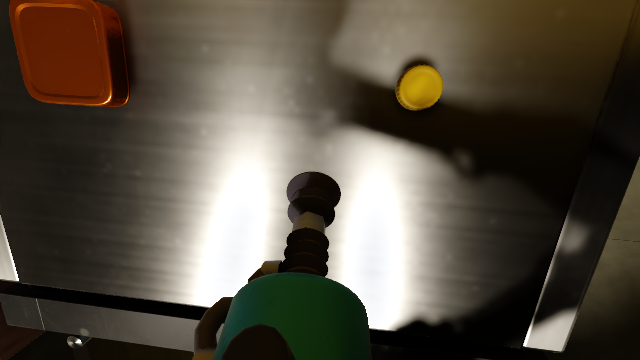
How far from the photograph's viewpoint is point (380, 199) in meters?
0.230

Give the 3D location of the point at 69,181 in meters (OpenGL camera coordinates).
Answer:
(-0.236, -0.001, -0.257)

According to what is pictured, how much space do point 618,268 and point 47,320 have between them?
174.8cm

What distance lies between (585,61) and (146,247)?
39.2 centimetres

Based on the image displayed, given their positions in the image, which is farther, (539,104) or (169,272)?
(169,272)

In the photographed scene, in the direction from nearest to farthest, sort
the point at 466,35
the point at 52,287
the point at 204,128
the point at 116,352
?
the point at 466,35 → the point at 204,128 → the point at 52,287 → the point at 116,352

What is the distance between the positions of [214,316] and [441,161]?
19.5cm

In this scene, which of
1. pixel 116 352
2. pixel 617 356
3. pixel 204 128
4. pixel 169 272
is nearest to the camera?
pixel 204 128

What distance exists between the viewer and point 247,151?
0.759 ft

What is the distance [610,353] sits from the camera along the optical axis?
4.023 feet

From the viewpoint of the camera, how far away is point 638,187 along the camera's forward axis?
1.028 meters

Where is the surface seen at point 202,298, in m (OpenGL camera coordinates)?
(-0.120, -0.121, -0.278)

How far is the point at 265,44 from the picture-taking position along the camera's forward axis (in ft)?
0.679

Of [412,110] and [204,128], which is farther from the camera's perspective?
[204,128]

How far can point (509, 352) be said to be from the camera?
27.5 cm

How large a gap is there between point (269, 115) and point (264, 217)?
0.296ft

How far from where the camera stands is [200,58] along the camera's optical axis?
21.5 cm

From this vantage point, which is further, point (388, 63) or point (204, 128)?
point (204, 128)

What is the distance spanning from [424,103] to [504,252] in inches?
5.79

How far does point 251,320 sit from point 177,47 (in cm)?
22.6

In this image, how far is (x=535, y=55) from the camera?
0.191m

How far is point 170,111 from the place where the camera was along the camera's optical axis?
0.751 ft

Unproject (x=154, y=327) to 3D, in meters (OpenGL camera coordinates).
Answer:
(-0.182, -0.162, -0.300)
